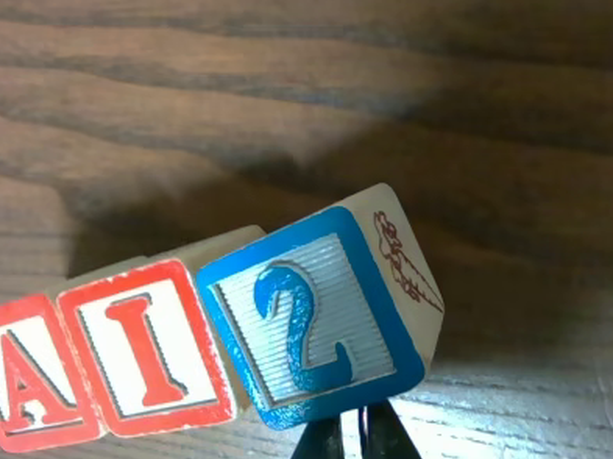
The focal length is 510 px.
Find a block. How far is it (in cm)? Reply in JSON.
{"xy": [323, 303], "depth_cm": 7.6}
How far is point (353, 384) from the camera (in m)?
0.077
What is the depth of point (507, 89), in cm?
9.0
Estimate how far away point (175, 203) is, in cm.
11.4
